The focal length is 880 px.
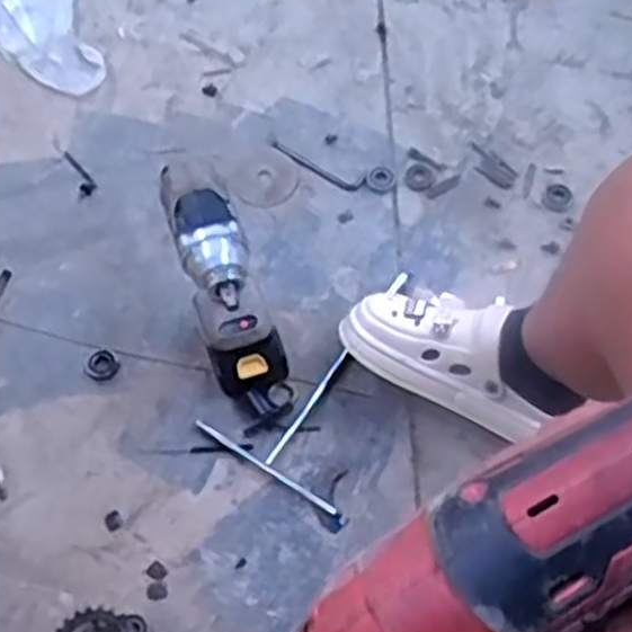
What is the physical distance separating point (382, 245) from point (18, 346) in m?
0.46

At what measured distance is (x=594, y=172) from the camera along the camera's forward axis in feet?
4.02

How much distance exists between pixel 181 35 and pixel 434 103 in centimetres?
37.6

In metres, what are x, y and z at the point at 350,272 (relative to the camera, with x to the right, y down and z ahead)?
(0.048, -0.052, 1.134)

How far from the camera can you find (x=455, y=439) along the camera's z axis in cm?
101.9

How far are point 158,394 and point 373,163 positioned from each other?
17.23 inches

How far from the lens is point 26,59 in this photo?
1.32 m

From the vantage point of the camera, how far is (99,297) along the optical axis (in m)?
1.12

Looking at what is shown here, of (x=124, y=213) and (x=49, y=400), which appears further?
(x=124, y=213)

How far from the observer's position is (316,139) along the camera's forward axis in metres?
1.26

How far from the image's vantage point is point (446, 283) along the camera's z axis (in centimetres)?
114.7

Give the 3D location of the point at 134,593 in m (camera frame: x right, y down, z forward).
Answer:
(-0.192, 0.299, 0.943)

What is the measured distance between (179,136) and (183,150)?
0.03 m

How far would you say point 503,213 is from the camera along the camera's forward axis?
117.7cm

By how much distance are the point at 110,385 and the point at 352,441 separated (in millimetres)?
291

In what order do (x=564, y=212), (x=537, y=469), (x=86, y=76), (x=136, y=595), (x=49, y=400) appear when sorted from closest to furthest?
(x=537, y=469), (x=136, y=595), (x=49, y=400), (x=564, y=212), (x=86, y=76)

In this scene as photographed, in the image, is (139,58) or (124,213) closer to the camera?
(124,213)

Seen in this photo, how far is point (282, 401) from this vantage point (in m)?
1.03

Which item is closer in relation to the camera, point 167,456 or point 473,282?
point 167,456

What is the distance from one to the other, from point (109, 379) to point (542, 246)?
567mm

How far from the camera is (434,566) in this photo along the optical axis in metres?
0.23

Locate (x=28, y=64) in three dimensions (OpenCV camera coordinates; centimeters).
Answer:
(-38.6, -33.6, 131.6)

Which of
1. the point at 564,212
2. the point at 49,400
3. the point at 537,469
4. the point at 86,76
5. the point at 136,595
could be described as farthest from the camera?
the point at 86,76
